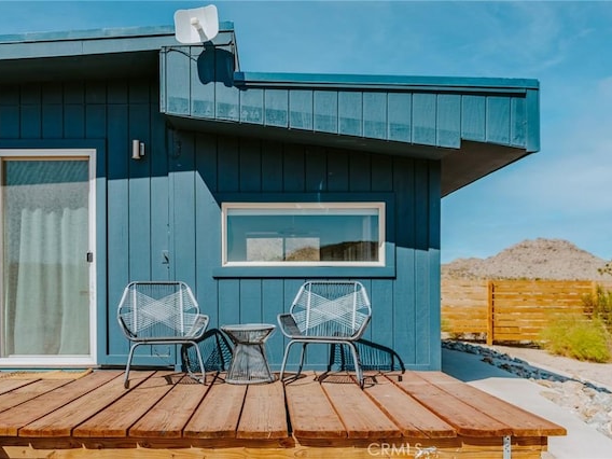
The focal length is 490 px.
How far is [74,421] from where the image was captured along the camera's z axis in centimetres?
243

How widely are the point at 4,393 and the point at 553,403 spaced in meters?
4.03

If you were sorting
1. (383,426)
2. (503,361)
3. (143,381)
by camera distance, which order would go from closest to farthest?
(383,426)
(143,381)
(503,361)

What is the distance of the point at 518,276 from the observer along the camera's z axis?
90.9ft

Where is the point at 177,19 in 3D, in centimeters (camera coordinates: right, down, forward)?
(-91, -148, 345)

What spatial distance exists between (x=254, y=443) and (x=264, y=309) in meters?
1.60

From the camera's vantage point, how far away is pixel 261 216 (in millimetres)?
3961

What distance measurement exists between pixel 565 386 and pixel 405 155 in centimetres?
288

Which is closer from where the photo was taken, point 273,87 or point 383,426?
point 383,426

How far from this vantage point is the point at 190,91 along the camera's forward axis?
351cm

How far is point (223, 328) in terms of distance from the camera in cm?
341

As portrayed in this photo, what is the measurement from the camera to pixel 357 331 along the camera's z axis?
3.54 m

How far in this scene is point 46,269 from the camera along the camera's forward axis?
4.01 m

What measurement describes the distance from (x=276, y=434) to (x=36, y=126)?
10.7 feet

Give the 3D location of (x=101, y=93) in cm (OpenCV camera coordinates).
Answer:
(-168, -112, 402)

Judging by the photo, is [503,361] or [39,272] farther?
[503,361]

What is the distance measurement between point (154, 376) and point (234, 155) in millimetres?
1801

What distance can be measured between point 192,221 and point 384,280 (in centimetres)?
160

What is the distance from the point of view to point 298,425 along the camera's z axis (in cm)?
238

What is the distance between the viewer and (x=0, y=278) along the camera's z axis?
3988 millimetres

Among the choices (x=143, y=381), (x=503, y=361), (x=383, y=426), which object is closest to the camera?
(x=383, y=426)

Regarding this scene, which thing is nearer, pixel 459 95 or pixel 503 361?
pixel 459 95

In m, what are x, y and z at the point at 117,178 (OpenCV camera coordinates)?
(-1.53, -0.42, 3.98)
